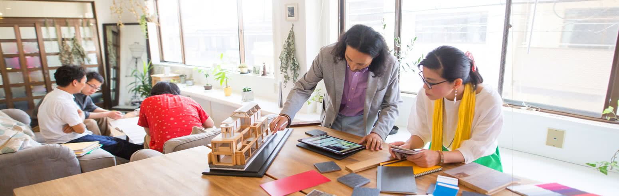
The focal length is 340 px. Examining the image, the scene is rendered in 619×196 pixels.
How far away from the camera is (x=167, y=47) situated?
20.0ft

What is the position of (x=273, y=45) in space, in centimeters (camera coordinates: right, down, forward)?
(-39, -58, 373)

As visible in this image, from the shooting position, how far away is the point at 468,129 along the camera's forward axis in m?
1.51

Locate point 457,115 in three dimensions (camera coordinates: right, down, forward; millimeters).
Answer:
(693, 83, 1583)

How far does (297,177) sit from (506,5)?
6.74 feet

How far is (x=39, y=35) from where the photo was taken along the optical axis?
5184 millimetres

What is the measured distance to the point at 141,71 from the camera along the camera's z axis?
613 cm

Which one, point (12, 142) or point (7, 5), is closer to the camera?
point (12, 142)

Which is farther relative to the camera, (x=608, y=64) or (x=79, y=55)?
(x=79, y=55)

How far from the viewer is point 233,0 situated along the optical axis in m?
4.51

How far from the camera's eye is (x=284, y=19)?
3.51 meters

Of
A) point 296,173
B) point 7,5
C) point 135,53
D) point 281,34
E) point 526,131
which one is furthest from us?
point 135,53

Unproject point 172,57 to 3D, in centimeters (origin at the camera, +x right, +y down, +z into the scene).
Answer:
(-246, -72, 605)

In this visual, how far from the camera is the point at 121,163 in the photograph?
2883 mm

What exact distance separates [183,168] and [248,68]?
3271 millimetres

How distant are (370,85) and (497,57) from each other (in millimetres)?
993

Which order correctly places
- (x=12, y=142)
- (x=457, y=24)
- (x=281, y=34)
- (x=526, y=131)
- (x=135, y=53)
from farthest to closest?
1. (x=135, y=53)
2. (x=281, y=34)
3. (x=457, y=24)
4. (x=12, y=142)
5. (x=526, y=131)

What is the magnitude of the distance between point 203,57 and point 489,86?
15.1 feet

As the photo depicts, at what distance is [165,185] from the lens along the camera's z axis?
4.24 feet

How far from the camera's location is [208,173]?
4.48 feet

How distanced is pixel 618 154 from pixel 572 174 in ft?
1.10

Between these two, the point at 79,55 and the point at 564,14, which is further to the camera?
the point at 79,55

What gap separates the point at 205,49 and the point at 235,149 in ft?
13.8
